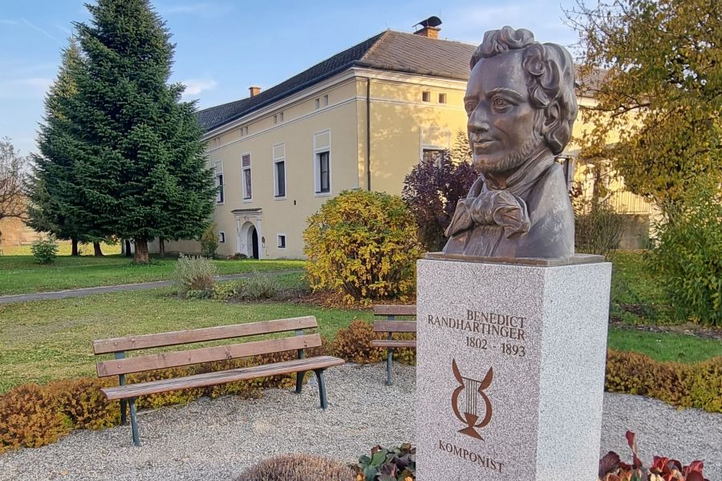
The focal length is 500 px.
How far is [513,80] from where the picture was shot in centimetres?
271

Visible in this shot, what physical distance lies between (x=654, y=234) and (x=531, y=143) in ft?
25.9

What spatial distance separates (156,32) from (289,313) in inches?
677

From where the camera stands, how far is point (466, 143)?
13047mm

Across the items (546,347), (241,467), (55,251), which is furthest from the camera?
(55,251)

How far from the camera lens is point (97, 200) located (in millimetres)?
19422

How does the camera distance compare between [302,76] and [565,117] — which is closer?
[565,117]

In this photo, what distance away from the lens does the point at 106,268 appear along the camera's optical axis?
2025cm

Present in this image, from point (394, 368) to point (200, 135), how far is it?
1945cm

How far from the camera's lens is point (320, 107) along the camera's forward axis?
69.6 ft

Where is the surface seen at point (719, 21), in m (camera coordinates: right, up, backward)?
(7.42, 4.54, -10.41)

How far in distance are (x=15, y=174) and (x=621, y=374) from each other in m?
37.1

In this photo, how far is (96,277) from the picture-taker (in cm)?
1673

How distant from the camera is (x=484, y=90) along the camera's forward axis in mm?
2793

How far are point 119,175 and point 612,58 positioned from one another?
695 inches

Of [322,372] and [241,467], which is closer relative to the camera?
[241,467]

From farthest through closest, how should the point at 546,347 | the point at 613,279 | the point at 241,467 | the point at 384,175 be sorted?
the point at 384,175
the point at 613,279
the point at 241,467
the point at 546,347

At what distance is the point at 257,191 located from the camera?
89.6 feet

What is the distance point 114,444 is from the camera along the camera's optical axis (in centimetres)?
443

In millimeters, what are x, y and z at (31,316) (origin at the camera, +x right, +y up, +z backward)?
(-6886, -1585, -10516)

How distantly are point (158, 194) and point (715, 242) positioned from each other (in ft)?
61.3

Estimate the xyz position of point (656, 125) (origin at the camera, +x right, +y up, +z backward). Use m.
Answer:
(7.15, 2.78, -12.16)

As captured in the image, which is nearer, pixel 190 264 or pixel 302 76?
pixel 190 264
